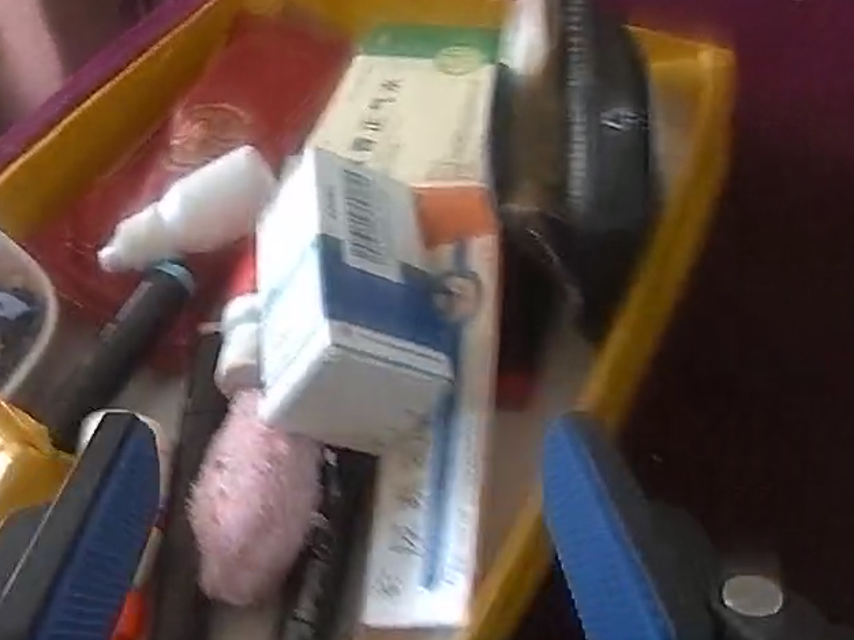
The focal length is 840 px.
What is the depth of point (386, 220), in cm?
23.0
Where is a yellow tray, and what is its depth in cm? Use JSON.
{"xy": [696, 74], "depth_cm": 28.3}
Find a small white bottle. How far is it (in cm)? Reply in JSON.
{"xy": [218, 204], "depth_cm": 26.3}
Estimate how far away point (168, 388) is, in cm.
25.5
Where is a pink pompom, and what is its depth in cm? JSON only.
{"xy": [255, 498], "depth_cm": 19.5}
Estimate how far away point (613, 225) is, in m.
0.22
